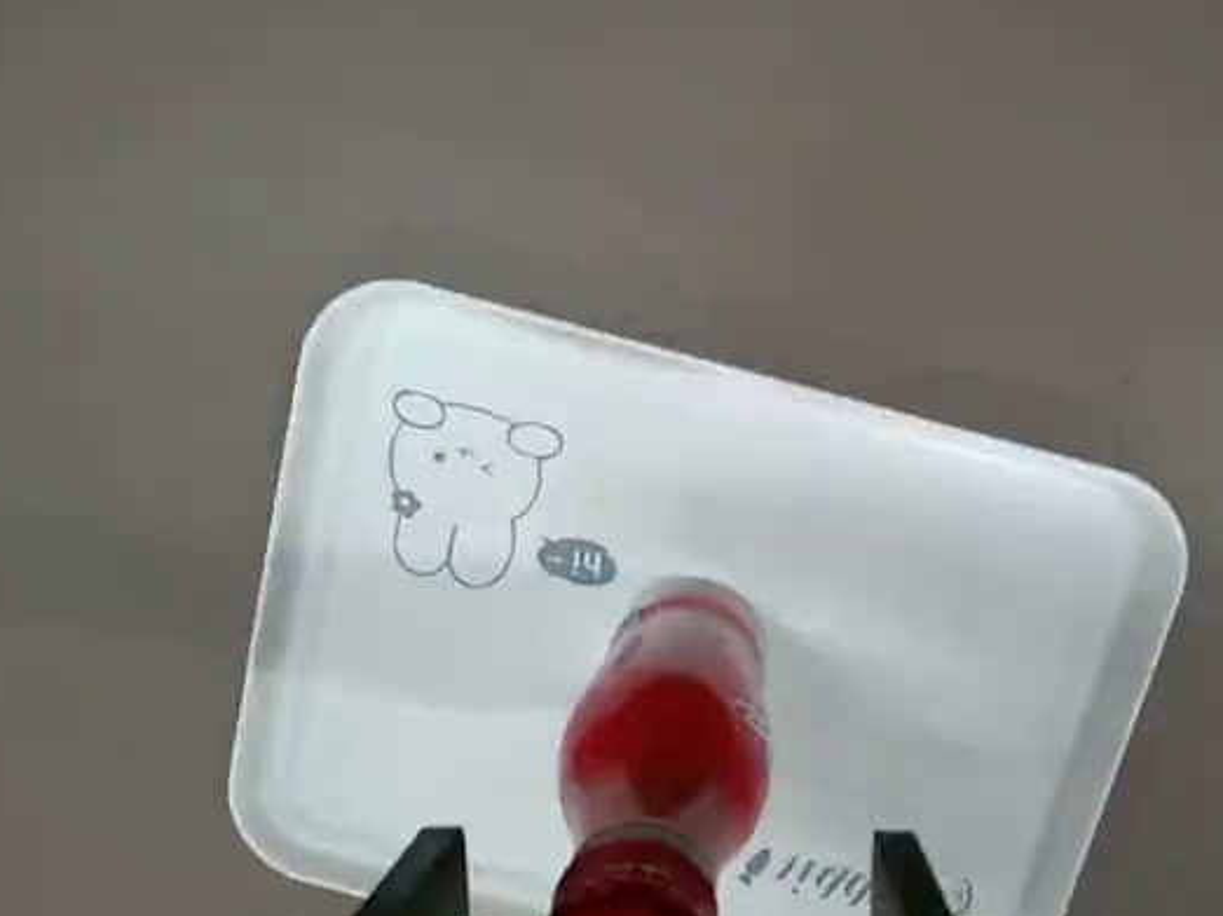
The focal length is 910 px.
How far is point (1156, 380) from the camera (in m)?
0.31
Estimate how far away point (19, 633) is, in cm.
33.3
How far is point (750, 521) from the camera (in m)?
0.32
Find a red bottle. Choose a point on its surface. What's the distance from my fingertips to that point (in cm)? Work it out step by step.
Where the fingertips would meet: pixel (672, 860), depth ≈ 15.6 cm
Red bottle: pixel (666, 739), depth ≈ 19.3 cm
Forward = object depth − fingertip depth = 19.3 − 15.6 = 3.7 cm
Right of the fingertips ≈ -0.3 cm
Down from the fingertips ≈ -1.4 cm
Straight-line distance = √(forward² + right² + down²) = √(3.7² + (-0.3)² + (-1.4)²) = 4.0 cm
